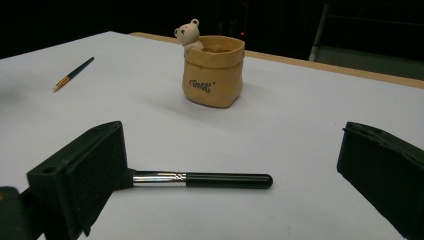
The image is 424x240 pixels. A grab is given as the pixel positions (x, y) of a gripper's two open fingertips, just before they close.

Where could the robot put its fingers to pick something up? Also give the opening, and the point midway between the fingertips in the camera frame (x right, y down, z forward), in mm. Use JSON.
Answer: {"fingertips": [[193, 199], [196, 168]], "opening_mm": 32, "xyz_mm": [-14, 55, 190]}

